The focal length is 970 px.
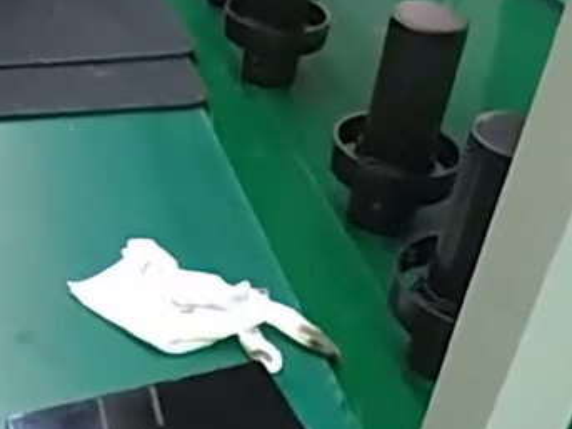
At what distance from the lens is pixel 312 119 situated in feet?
3.051

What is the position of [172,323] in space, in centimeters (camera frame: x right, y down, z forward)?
(-7.3, 7.0, 62.3)

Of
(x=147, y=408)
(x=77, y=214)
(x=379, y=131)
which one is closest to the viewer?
(x=147, y=408)

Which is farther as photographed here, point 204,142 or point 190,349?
point 204,142

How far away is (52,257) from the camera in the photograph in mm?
654

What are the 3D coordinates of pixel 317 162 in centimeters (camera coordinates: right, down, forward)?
(2.9, -4.9, 93.1)

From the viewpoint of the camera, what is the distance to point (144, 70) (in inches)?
35.42

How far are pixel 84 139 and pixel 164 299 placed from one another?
20.1cm

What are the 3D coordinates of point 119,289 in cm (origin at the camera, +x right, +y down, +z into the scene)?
(-11.0, 5.0, 63.9)

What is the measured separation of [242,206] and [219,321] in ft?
0.440

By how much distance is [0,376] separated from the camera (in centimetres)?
56.8

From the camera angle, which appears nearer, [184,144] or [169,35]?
[184,144]

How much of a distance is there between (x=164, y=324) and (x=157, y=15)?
1.435 ft

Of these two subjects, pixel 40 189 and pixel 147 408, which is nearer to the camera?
pixel 147 408

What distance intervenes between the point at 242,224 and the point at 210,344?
12.8 centimetres

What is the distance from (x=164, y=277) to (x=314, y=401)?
131 mm

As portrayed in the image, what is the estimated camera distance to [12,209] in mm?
697

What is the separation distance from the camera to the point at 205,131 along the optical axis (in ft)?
2.722

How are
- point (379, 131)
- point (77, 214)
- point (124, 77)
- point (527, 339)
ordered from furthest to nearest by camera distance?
point (124, 77) > point (379, 131) > point (77, 214) > point (527, 339)

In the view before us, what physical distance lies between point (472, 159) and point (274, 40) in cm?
34.5

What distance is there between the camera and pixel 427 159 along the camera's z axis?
2.478ft

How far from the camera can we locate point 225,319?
62.4cm

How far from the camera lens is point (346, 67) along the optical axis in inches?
36.92
